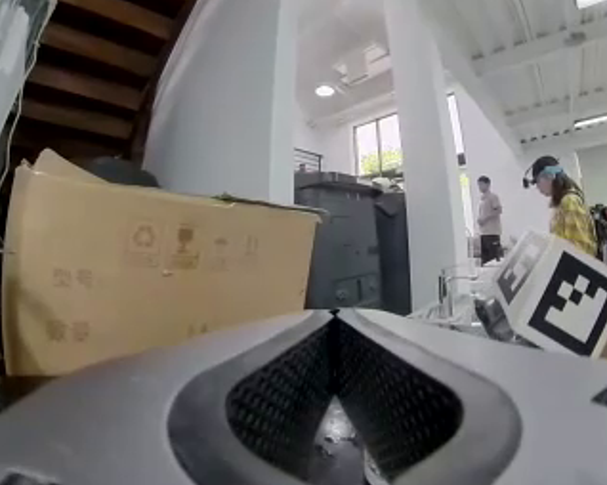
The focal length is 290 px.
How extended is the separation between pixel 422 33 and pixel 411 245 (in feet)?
4.075

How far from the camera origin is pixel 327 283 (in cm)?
116.9

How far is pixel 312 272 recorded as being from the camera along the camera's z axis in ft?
3.659

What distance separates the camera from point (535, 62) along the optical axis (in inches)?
79.43

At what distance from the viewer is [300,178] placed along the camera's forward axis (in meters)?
1.133

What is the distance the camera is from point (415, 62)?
4.384 ft

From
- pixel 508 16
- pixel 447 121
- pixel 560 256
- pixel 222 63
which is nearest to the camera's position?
pixel 560 256

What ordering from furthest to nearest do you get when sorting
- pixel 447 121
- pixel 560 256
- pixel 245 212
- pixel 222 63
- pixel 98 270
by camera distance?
1. pixel 447 121
2. pixel 222 63
3. pixel 245 212
4. pixel 98 270
5. pixel 560 256

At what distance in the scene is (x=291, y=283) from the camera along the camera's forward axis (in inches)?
24.13

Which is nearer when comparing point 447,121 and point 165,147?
point 447,121

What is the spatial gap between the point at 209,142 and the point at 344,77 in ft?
9.588

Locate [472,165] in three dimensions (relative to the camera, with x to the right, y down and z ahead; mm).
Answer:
(3152, -1315, 4680)

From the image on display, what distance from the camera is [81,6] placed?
3.444ft

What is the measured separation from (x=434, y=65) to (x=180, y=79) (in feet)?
5.538

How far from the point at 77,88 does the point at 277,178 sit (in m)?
1.770

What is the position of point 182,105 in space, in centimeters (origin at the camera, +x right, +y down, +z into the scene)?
(-77.6, -80.7, 158.8)

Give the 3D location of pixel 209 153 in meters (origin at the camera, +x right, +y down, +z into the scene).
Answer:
(-0.420, -0.372, 1.193)

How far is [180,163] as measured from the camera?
1.483m

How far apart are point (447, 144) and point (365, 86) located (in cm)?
254.9

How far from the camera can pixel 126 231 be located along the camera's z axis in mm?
392

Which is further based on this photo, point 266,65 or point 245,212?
point 266,65

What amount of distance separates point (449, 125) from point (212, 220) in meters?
1.426

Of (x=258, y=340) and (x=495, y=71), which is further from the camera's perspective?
(x=495, y=71)
